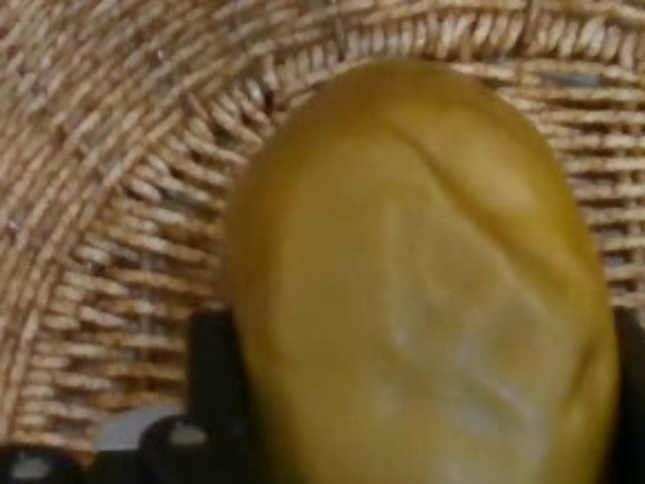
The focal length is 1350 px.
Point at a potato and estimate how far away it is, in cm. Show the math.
Position in the image: (418, 291)
Opposite edges: (246, 367), (608, 296)
Apparent size = √((608 − 246)² + (367 − 296)²) = 369 px
True size ≈ 4.4 cm
Depth = focal length × true size ÷ apparent size = 1350 × 4.4 ÷ 369 = 16.1 cm
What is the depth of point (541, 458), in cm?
15.1
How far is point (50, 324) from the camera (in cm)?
23.7
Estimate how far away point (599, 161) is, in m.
0.239
